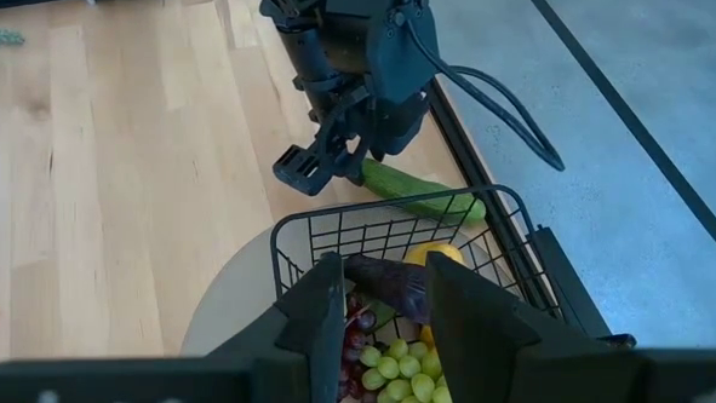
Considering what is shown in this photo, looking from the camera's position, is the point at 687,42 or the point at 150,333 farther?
the point at 687,42

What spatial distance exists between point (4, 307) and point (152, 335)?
0.514ft

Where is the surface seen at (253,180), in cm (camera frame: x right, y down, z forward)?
(-12.7, -2.5, 47.7)

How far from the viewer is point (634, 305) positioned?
4.030ft

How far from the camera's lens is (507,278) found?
450 millimetres

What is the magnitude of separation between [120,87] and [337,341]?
22.39 inches

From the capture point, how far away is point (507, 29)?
1.715m

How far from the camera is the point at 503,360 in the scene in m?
0.062

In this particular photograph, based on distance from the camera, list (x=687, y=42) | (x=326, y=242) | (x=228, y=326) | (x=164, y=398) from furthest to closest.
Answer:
(x=687, y=42) > (x=326, y=242) > (x=228, y=326) > (x=164, y=398)

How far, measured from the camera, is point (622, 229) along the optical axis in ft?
4.378

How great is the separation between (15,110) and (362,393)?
550mm

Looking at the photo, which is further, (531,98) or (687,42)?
(687,42)

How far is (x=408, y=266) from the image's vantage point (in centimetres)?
34.8

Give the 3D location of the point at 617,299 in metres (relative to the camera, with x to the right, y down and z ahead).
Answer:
(0.805, 0.305, 1.231)

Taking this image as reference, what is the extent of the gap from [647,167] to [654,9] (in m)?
0.908

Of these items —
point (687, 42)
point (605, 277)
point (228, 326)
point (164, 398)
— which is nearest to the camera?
point (164, 398)

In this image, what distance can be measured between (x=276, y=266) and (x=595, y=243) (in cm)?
130.6

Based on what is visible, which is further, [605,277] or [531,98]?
[531,98]

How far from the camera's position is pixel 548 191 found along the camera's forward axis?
1.369 m

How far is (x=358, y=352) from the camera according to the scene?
345 mm

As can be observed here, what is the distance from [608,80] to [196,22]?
1652 mm

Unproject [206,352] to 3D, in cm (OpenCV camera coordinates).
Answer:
(-15.4, 15.3, 39.0)

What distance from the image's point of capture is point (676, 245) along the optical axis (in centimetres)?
133.1
